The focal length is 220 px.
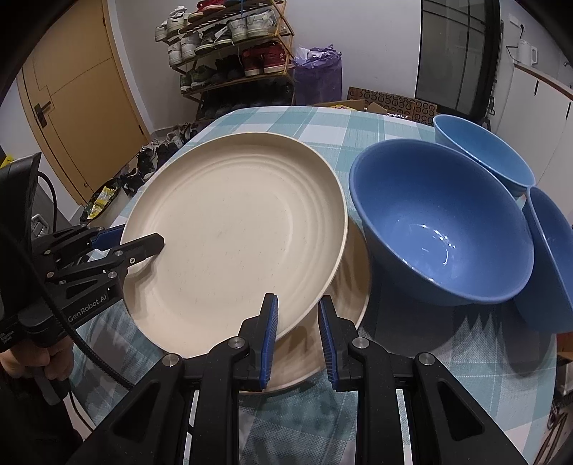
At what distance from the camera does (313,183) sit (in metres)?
0.176

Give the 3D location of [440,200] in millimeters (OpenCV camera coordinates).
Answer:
(153, -51, 195)

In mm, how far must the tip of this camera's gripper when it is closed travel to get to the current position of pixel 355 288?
49

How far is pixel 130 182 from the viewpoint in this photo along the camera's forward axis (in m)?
1.032

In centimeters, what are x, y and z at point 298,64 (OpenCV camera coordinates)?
(0.7, -75.9, 67.6)

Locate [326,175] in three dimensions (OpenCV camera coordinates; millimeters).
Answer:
(24, -57, 166)

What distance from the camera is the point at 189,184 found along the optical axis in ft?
0.644

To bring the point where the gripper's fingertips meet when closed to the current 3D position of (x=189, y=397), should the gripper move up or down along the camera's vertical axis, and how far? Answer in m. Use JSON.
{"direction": "down", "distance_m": 0.019}

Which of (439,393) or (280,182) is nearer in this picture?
(439,393)

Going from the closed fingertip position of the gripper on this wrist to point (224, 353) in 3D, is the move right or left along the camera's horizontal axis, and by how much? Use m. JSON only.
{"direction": "left", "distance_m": 0.027}

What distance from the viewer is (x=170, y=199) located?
19.0 centimetres

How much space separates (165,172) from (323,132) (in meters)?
0.286

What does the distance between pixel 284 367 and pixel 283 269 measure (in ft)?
0.229

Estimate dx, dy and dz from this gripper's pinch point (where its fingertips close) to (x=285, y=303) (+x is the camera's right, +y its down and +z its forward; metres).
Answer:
(-0.008, 0.000, 0.011)

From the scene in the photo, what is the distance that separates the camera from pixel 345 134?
353mm

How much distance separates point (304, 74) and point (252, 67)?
11.42 inches

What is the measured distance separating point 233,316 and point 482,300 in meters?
0.156

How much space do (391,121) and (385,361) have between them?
1.574 feet

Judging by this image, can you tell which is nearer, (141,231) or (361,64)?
(141,231)

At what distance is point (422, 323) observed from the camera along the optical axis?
0.164 metres

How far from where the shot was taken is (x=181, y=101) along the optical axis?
4.203 ft

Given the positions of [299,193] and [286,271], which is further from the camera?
[299,193]

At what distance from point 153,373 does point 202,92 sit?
1577mm

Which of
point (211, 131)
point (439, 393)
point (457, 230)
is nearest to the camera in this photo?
point (439, 393)

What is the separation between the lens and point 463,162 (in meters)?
0.165

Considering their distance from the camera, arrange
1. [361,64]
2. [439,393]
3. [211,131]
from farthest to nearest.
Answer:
1. [361,64]
2. [211,131]
3. [439,393]

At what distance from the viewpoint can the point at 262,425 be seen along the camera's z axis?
12.8 cm
